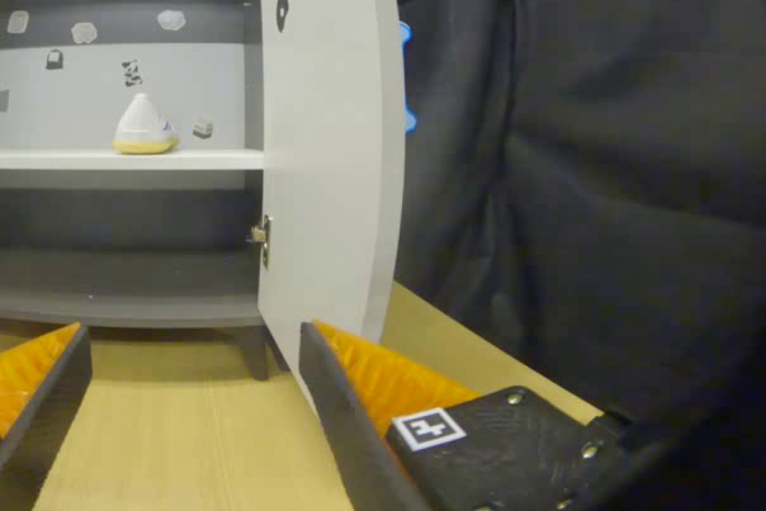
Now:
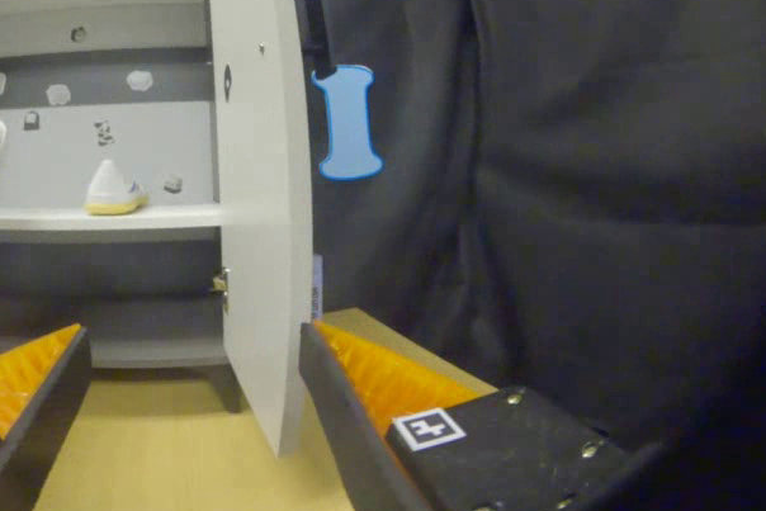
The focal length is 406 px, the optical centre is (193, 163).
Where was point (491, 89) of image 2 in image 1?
[526, 58]
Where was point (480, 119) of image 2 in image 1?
[513, 88]
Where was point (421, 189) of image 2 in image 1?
[453, 153]
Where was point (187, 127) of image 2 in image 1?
[219, 69]
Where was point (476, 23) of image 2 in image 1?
out of view
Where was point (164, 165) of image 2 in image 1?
[194, 108]
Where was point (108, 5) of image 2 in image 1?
out of view
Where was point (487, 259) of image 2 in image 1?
[513, 231]
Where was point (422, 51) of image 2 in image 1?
[460, 13]
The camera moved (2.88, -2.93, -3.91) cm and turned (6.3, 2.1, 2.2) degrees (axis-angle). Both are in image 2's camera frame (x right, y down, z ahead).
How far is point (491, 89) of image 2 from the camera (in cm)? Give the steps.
In image 1: (526, 58)
Lens distortion: too large to triangulate
Depth by eye ≈ 84.4 cm
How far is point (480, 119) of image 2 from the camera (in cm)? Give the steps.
In image 1: (513, 88)
Lens distortion: too large to triangulate
Depth by eye ≈ 88.6 cm
